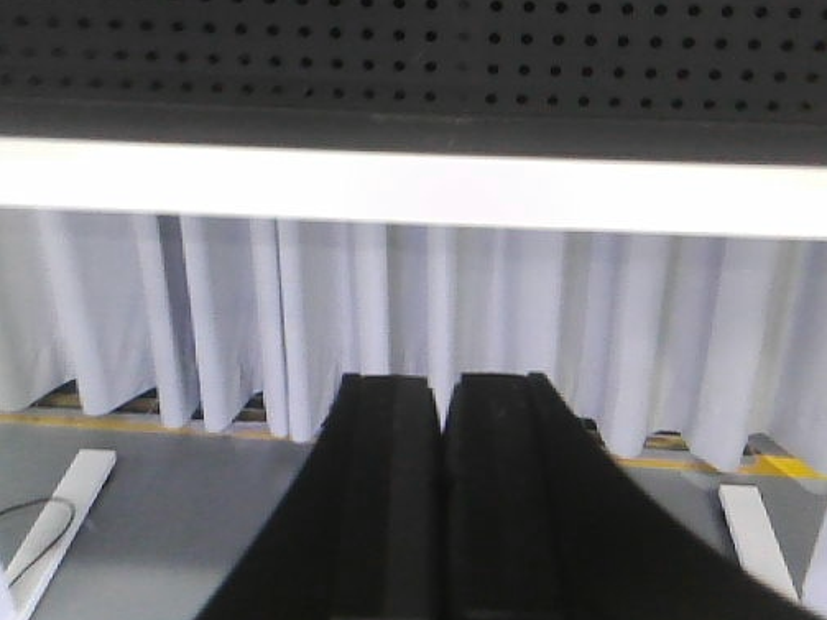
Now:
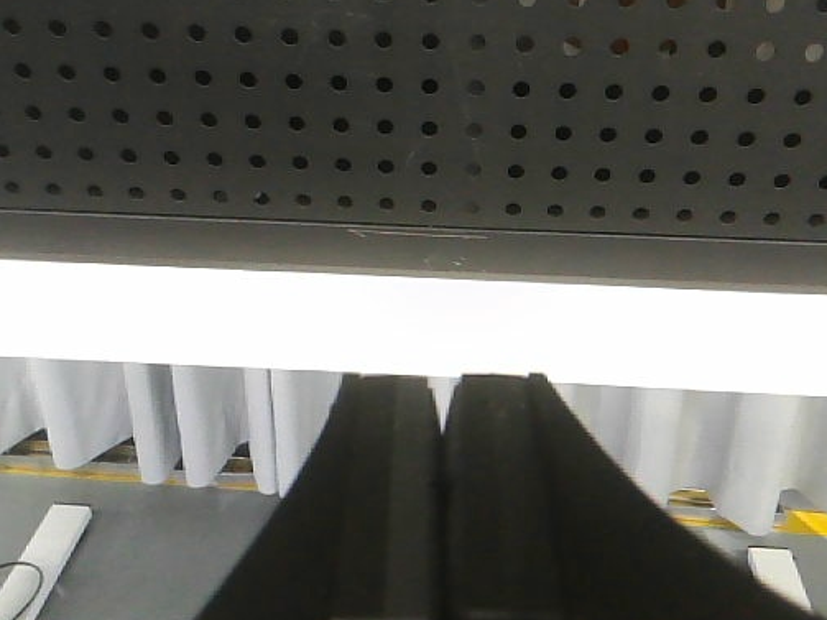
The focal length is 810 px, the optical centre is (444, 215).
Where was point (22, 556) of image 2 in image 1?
[54, 494]
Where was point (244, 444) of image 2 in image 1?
[257, 394]
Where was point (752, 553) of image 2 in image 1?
[723, 491]
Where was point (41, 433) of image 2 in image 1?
[70, 384]
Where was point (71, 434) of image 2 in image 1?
[99, 381]
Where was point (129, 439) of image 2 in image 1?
[151, 390]
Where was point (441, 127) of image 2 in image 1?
[440, 35]
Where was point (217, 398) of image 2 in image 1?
[234, 351]
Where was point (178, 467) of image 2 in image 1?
[196, 416]
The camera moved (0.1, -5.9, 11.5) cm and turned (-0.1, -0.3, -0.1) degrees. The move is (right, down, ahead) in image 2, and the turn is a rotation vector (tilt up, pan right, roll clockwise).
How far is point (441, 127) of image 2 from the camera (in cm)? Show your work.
In image 1: (440, 35)
Lens distortion: small
Without the rotation = (440, 35) rotated by (0.1, 0.3, 0.1) degrees = (445, 34)
Disparity in y = 34 - 127 = -93 px
Pixels from centre = 34 - 215 = -181 px
Depth = (focal length * move down - pixels from centre * move ahead) / disparity = (810 * (-5.9) - (-181) * 11.5) / (-93) = (-4779 - (-2081.5)) / (-93) = -2697.5 / (-93) = 29.0 cm
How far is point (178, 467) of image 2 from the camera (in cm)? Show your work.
In image 1: (196, 416)
Lens distortion: small
Without the rotation = (196, 416) rotated by (0.1, 0.3, 0.1) degrees = (200, 414)
Disparity in y = 414 - 467 = -53 px
Pixels from centre = 414 - 215 = 199 px
Depth = (focal length * move down - pixels from centre * move ahead) / disparity = (810 * (-5.9) - 199 * 11.5) / (-53) = (-4779 - 2288.5) / (-53) = -7067.5 / (-53) = 133.3 cm
